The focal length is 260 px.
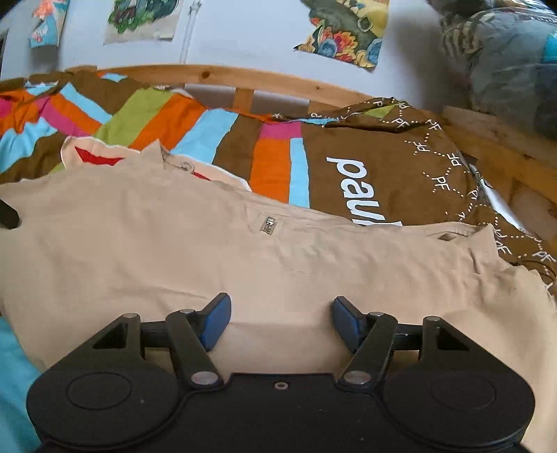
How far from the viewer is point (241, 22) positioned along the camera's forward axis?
51.4 centimetres

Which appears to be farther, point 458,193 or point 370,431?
point 458,193

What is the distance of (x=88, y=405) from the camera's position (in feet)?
0.117

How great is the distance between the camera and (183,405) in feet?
0.147

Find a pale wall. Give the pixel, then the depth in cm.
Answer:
(243, 35), 53.4 cm

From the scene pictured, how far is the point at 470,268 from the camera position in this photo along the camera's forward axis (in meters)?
0.168

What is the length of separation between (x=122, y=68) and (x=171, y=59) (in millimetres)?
142

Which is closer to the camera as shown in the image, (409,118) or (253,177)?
(253,177)

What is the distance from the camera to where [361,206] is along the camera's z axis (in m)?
0.357

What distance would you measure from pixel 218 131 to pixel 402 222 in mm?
379

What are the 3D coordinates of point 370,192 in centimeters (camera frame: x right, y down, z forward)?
(13.8, -7.5, 38.5)

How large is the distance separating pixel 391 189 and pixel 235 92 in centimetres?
44.1

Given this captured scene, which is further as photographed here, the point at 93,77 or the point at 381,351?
the point at 93,77

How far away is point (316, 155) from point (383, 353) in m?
0.404

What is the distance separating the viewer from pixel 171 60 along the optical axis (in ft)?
1.818

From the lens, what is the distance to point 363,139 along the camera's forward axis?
0.481 meters

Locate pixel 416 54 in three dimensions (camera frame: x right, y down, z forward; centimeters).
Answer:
(39.2, -54.1, 54.1)

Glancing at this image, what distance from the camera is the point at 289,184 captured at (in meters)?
0.373
